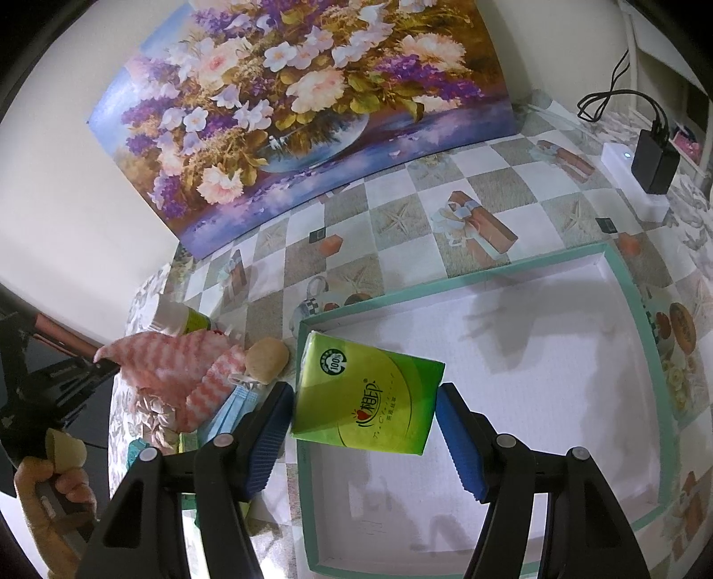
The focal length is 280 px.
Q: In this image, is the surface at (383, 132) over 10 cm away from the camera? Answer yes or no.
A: yes
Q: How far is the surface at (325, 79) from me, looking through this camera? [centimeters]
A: 24.1 cm
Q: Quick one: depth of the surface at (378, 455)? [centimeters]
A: 19.7 cm
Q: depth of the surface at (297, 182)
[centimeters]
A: 35.5 cm
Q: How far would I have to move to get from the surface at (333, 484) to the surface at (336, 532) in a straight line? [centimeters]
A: 4.6 cm
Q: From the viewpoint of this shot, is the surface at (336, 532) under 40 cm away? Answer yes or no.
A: yes
